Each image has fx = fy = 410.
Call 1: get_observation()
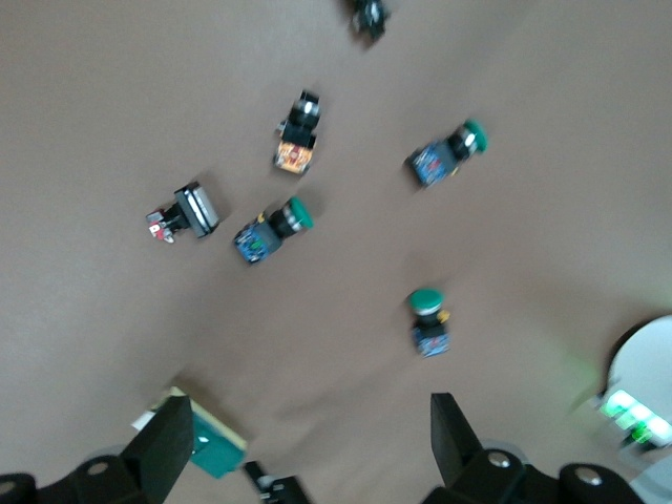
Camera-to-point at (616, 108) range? 18.2in
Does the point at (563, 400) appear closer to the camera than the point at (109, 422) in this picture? no
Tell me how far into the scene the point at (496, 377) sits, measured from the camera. 21.6in
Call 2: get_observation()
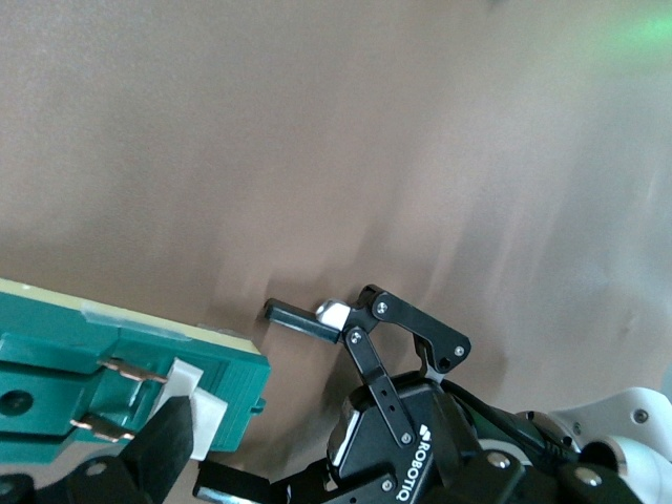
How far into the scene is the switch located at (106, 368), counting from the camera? 5.6in
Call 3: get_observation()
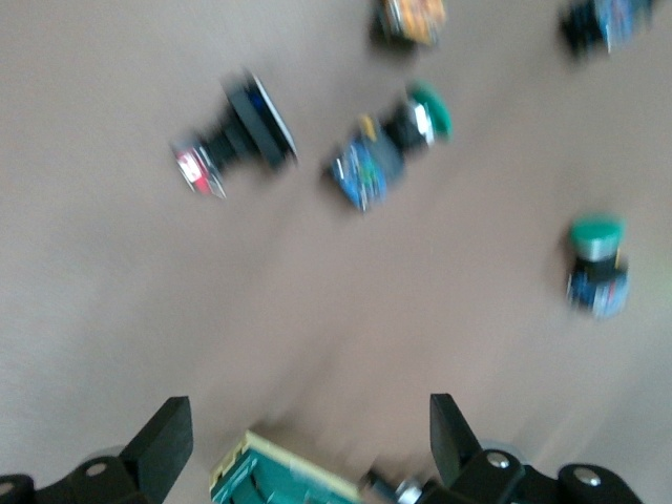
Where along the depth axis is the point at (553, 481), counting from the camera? 4.0in
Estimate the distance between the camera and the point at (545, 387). 15.0in
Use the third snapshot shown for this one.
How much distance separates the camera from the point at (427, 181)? 11.2in
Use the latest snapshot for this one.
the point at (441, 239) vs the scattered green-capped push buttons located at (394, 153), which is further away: the point at (441, 239)
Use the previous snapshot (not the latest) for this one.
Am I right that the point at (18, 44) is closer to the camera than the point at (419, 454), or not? yes
